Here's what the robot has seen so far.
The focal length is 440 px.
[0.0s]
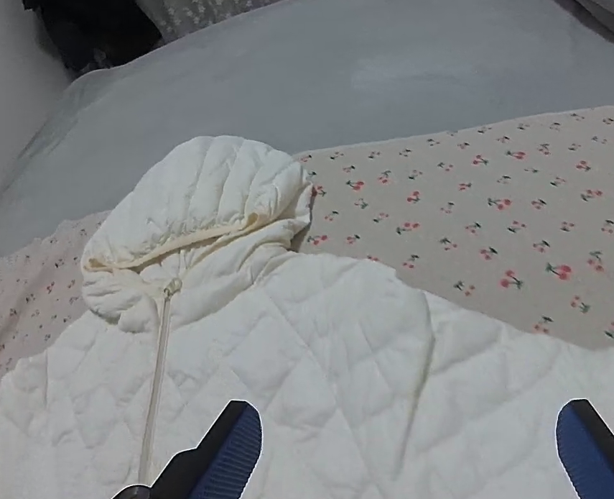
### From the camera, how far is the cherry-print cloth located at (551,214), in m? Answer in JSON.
{"value_m": 0.306}

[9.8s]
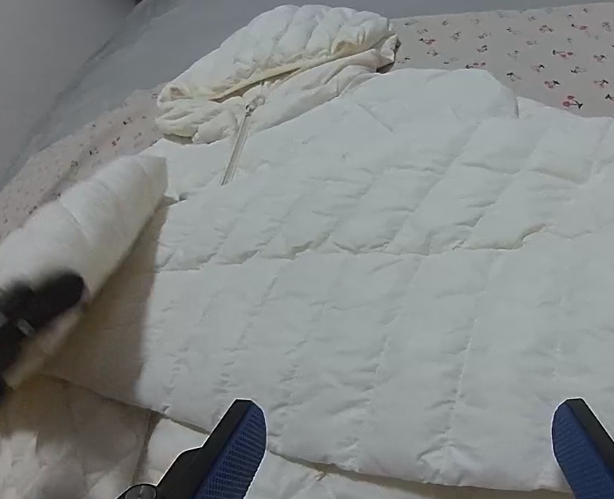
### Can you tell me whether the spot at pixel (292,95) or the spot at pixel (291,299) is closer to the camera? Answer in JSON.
{"value": "spot at pixel (291,299)"}

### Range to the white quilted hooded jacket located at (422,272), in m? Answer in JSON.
{"value_m": 0.194}

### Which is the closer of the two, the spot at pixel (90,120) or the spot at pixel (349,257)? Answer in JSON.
{"value": "spot at pixel (349,257)"}

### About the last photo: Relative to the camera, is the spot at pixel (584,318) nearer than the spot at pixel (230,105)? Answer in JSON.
{"value": true}

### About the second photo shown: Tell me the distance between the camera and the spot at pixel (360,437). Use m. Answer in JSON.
{"value_m": 0.157}

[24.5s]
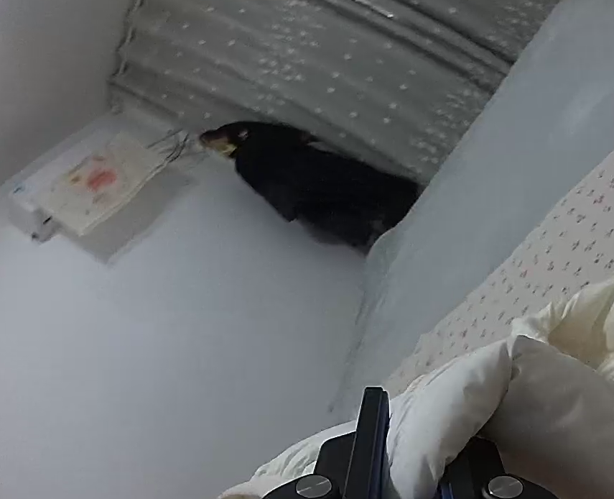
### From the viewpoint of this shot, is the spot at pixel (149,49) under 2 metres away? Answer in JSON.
{"value": false}

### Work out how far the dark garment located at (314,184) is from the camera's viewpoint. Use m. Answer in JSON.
{"value_m": 2.360}

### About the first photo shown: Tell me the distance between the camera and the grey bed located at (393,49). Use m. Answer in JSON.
{"value_m": 0.625}

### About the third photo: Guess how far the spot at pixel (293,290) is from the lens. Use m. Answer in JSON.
{"value_m": 2.294}

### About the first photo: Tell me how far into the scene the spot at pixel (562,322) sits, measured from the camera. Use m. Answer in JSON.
{"value_m": 0.243}

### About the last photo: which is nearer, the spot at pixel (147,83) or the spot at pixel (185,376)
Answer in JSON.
{"value": "spot at pixel (185,376)"}

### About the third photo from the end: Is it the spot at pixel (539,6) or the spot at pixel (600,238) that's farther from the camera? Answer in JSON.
{"value": "spot at pixel (539,6)"}

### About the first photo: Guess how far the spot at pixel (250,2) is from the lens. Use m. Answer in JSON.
{"value_m": 1.913}

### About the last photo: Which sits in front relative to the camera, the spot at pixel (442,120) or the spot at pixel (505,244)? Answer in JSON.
{"value": "spot at pixel (505,244)"}

